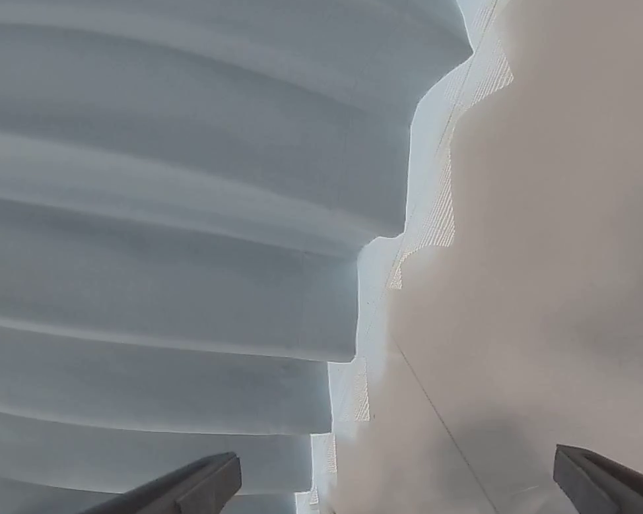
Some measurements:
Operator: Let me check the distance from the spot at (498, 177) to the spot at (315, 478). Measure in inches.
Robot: Best guess: 27 inches.
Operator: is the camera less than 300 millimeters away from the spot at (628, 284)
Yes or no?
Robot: Yes.
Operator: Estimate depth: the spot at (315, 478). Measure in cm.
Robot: It's 65 centimeters away.
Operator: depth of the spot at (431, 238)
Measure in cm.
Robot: Approximately 38 centimeters.
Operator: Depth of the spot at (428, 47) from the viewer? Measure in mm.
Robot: The camera is 353 millimeters from the spot at (428, 47).
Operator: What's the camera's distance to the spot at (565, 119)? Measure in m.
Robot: The depth is 0.22 meters.
